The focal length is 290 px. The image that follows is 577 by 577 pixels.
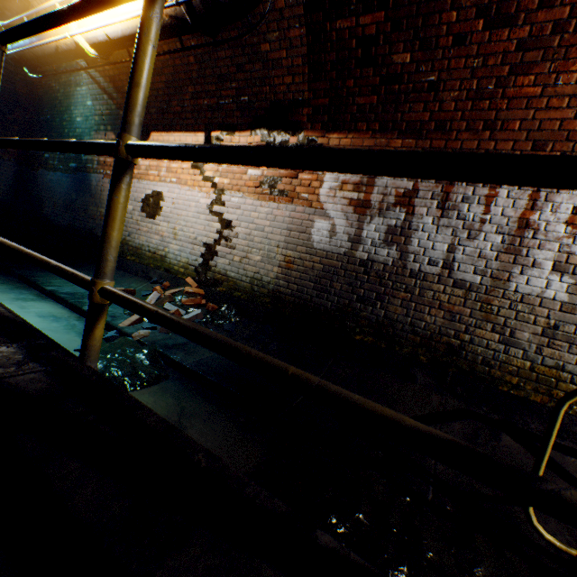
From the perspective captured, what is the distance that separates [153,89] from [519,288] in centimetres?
638

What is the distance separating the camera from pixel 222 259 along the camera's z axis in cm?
483

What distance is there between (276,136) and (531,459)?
15.4ft

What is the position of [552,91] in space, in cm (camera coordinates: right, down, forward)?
(246, -184, 269)

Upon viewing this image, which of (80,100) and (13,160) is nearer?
(80,100)

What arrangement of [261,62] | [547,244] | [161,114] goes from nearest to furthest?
[547,244]
[261,62]
[161,114]

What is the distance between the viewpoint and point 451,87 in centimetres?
305

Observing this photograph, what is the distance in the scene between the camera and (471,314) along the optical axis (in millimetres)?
3156

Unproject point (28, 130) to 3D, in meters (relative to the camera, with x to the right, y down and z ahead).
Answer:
(-7.56, -4.60, 8.39)

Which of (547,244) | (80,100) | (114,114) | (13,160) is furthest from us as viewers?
(13,160)

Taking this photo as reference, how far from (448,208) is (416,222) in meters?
0.36

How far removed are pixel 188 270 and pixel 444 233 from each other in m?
4.07

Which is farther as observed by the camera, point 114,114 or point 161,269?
point 114,114

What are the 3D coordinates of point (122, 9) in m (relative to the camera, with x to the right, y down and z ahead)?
(-1.83, -3.06, 3.17)

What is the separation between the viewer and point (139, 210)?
231 inches

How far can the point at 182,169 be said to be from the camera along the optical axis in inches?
209

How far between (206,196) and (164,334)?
99.8 inches

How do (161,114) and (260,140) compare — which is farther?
(161,114)

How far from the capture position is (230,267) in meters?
4.76

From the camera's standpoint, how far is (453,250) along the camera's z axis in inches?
128

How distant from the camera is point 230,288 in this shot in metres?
4.72

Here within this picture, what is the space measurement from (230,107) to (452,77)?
309 cm

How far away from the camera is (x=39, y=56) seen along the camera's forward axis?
4.39 meters
